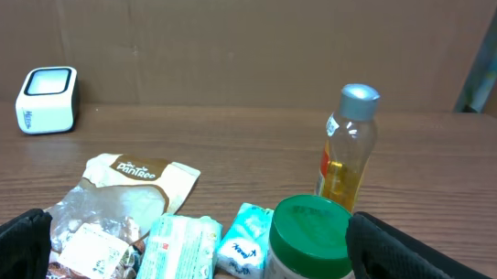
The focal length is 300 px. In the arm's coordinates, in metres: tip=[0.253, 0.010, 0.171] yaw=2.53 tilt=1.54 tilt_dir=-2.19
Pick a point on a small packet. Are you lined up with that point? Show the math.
Small packet: at (184, 237)
Going straight down, the gripper lands: below the image
Offset right in the image ~ -0.019 m
Offset up in the image ~ 0.131 m
Image right, in the arm's axes = (cos(yaw), sin(yaw)) = (cos(2.53), sin(2.53)) = (-0.819, 0.574)
Image up, in the arm's axes = (-sin(yaw), cos(yaw)) = (-0.574, -0.819)
Move = offset right * image right + offset up * image up = -0.019 * (-0.819, 0.574) + 0.131 * (-0.574, -0.819) = (-0.060, -0.118) m
New position = tip + move = (0.253, 0.010) + (-0.060, -0.118) = (0.193, -0.108) m
Length of the move = sqrt((-0.060)**2 + (-0.118)**2) = 0.132 m
Lined up (within 0.02 m)? 0.132 >= 0.02, so no
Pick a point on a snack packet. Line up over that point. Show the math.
Snack packet: at (131, 187)
Going straight down, the gripper lands: below the image
Offset right in the image ~ -0.088 m
Offset up in the image ~ 0.212 m
Image right, in the arm's axes = (cos(yaw), sin(yaw)) = (cos(2.53), sin(2.53)) = (-0.819, 0.574)
Image up, in the arm's axes = (-sin(yaw), cos(yaw)) = (-0.574, -0.819)
Move = offset right * image right + offset up * image up = -0.088 * (-0.819, 0.574) + 0.212 * (-0.574, -0.819) = (-0.050, -0.224) m
New position = tip + move = (0.253, 0.010) + (-0.050, -0.224) = (0.203, -0.214) m
Length of the move = sqrt((-0.050)**2 + (-0.224)**2) = 0.230 m
Lined up before the move (within 0.02 m)? 0.230 >= 0.02, so no
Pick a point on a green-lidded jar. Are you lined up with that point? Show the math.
Green-lidded jar: at (308, 259)
Going straight down, the gripper lands: below the image
Offset right in the image ~ 0.072 m
Offset up in the image ~ 0.069 m
Image right, in the arm's axes = (cos(yaw), sin(yaw)) = (cos(2.53), sin(2.53)) = (-0.819, 0.574)
Image up, in the arm's axes = (-sin(yaw), cos(yaw)) = (-0.574, -0.819)
Move = offset right * image right + offset up * image up = 0.072 * (-0.819, 0.574) + 0.069 * (-0.574, -0.819) = (-0.099, -0.015) m
New position = tip + move = (0.253, 0.010) + (-0.099, -0.015) = (0.154, -0.005) m
Length of the move = sqrt((-0.099)**2 + (-0.015)**2) = 0.100 m
Lined up (within 0.02 m)? 0.100 >= 0.02, so no
